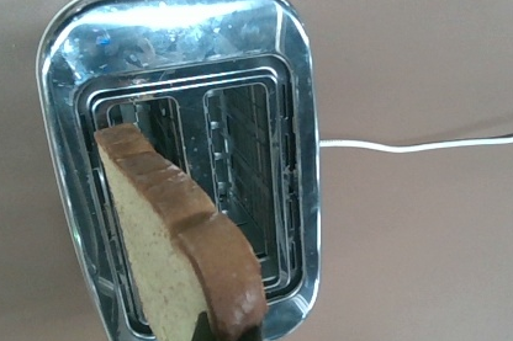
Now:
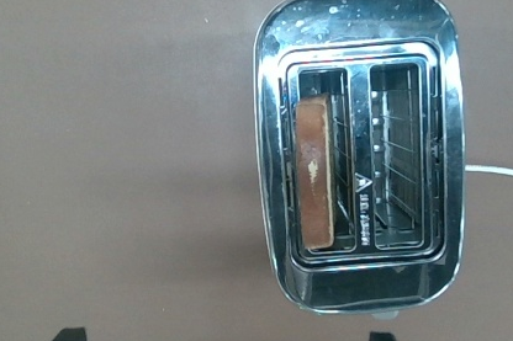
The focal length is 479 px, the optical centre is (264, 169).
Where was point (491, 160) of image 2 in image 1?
[336, 133]
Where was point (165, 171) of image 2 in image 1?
out of view
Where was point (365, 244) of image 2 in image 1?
hidden
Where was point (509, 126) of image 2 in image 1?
[352, 96]
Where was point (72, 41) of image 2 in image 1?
out of view
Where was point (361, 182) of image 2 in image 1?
hidden
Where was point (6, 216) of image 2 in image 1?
out of view
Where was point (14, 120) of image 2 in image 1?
out of view
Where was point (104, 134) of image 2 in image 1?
out of view
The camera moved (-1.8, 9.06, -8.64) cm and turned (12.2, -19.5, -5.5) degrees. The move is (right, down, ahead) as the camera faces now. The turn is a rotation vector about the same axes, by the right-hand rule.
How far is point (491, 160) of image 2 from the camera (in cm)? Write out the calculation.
Match in image 1: (336, 133)
Lens distortion: small
Corrected for the turn = (336, 133) rotated by (-12.2, 19.5, 5.5) degrees = (520, 255)
Shift in y = 255 - 160 = 95 px
Pixels from centre = 255 - 169 = 86 px
Depth = (focal length * move down - pixels from centre * move ahead) / shift = (479 * 9.06 - 86 * (-8.64)) / 95 = (4339.74 - (-743.04)) / 95 = 5082.78 / 95 = 53.5 cm
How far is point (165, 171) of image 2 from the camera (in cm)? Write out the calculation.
Match in image 1: out of view, so can't triangulate
Depth by eye ~ 54.9 cm
